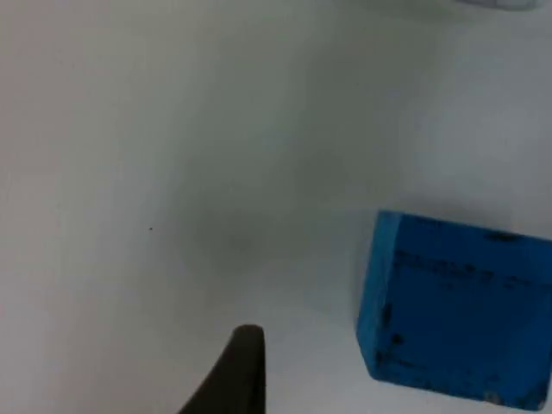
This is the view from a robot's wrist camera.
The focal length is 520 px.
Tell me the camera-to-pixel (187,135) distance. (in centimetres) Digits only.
20.6
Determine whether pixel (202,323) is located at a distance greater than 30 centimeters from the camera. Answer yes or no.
no
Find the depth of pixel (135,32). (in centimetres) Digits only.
20.6
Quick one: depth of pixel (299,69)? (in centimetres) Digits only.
20.2
